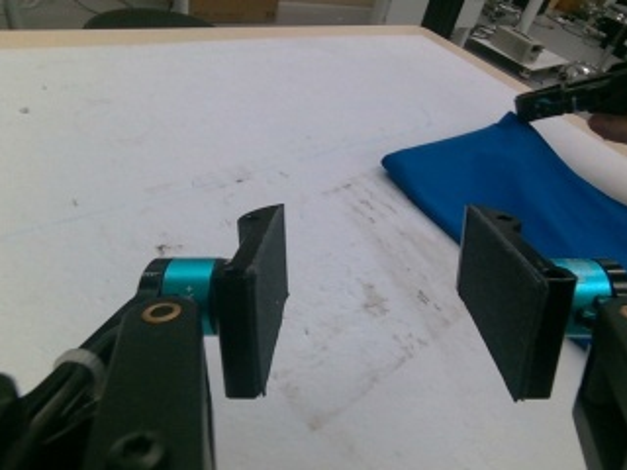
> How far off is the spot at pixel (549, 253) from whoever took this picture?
0.294 m
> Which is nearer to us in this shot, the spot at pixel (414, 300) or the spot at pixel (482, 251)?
the spot at pixel (482, 251)
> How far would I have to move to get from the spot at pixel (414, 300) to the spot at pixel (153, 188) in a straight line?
0.169 m
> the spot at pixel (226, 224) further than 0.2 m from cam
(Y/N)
Y
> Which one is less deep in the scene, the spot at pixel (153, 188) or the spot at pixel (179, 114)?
the spot at pixel (153, 188)
